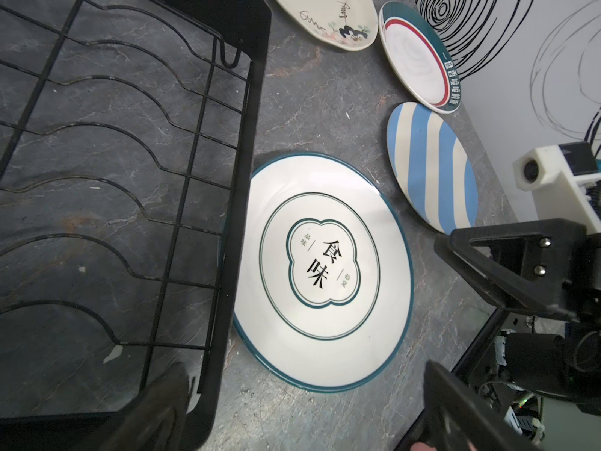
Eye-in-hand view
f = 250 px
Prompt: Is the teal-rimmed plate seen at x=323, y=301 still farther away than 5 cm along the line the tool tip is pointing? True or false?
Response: true

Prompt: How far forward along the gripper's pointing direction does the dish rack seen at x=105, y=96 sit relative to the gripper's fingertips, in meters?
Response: around 0.15 m

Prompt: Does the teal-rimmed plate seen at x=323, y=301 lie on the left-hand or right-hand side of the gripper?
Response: right

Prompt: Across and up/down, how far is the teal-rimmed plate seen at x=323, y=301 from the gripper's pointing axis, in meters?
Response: right 0.02 m, down 0.07 m

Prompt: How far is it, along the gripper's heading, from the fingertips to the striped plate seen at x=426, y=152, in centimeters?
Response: around 33 cm

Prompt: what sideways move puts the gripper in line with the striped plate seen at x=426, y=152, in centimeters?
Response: right 19 cm

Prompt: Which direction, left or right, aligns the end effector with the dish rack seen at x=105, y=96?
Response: left

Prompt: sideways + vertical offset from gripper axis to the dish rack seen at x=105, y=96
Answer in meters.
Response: left 0.15 m, up 0.09 m

